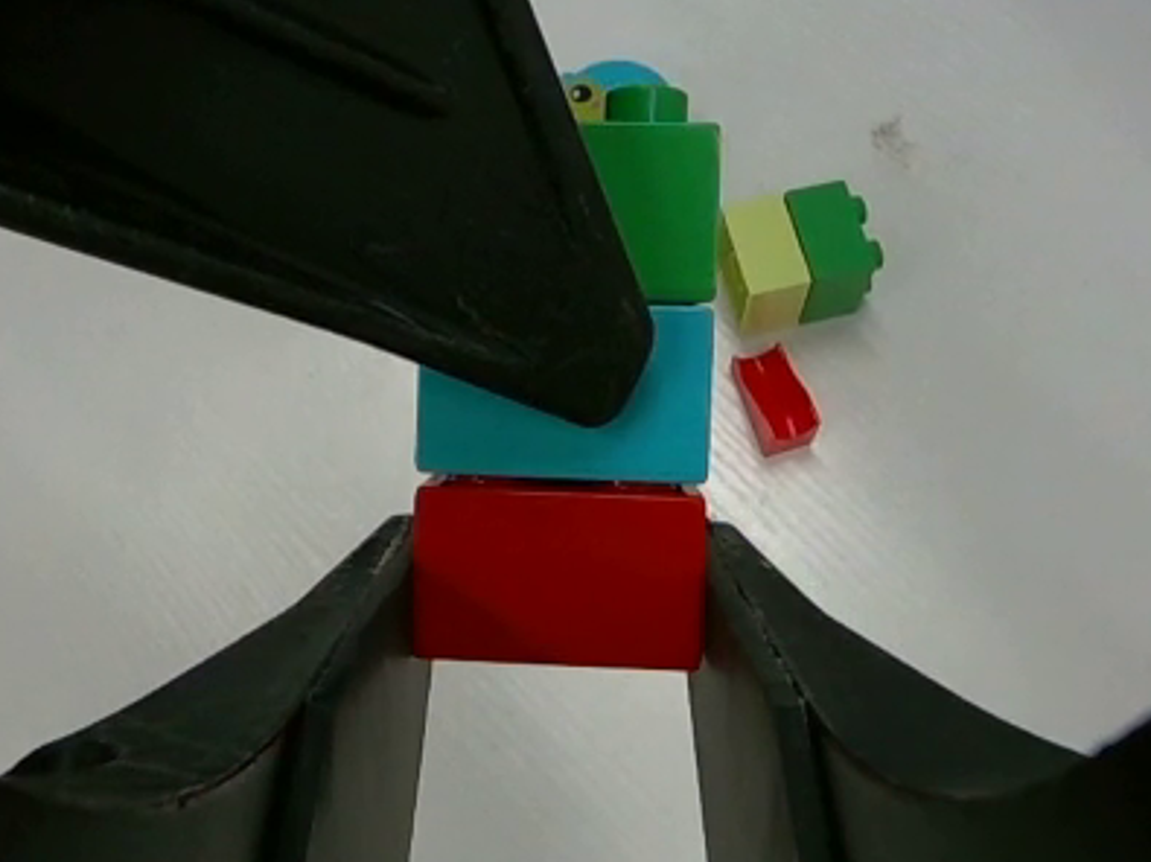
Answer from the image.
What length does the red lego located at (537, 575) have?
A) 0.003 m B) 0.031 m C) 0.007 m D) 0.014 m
B)
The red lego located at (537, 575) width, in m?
0.019 m
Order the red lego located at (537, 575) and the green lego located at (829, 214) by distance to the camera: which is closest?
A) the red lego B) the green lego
A)
